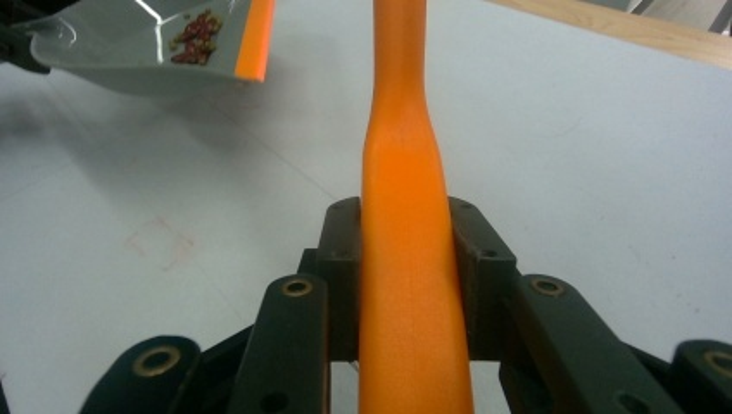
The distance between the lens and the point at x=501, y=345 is 7.8 centimeters.
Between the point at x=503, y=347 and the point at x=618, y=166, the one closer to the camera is the point at x=503, y=347.
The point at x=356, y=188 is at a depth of 25.6 centimeters.
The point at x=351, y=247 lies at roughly 8.1 centimeters from the camera.
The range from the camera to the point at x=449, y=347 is 7.3 centimeters.
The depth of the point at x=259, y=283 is 21.7 centimeters.
